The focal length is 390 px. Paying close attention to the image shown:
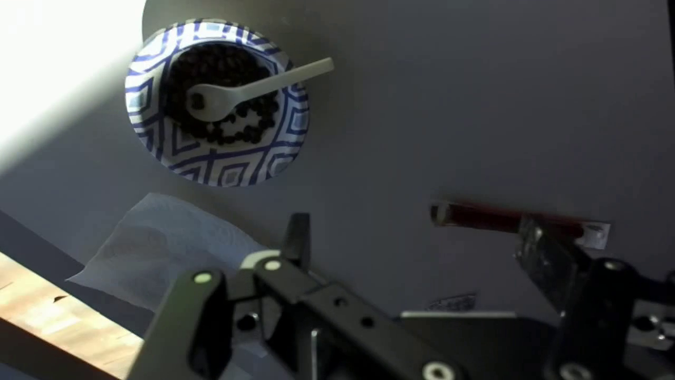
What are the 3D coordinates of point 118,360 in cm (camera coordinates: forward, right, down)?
(189.6, -108.9, 82.9)

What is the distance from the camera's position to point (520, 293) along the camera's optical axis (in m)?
0.551

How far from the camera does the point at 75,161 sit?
37.9 cm

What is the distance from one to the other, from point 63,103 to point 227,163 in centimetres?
15.1

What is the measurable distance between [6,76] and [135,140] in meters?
0.109

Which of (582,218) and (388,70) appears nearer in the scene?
(388,70)

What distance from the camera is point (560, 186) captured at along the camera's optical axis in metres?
0.456

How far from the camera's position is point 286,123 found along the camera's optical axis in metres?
0.364

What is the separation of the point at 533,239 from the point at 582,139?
1.133ft

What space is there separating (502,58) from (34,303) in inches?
79.97

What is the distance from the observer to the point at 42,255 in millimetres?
439

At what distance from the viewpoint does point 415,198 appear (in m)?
0.444

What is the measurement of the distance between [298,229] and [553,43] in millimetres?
342

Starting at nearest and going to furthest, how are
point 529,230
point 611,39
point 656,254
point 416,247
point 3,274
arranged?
1. point 529,230
2. point 611,39
3. point 416,247
4. point 656,254
5. point 3,274

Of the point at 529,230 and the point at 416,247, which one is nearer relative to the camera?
the point at 529,230

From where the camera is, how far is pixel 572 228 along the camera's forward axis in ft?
1.607

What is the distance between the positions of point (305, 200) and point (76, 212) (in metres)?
0.243

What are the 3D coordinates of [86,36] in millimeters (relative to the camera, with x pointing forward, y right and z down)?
(320, -211, -129)

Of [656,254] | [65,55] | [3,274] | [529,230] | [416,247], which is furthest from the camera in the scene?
[3,274]

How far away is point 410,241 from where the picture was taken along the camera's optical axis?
18.86 inches

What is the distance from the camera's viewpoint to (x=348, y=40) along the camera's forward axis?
34.3 centimetres

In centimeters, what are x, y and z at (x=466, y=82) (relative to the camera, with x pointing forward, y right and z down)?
(37.5, 12.2, -10.6)
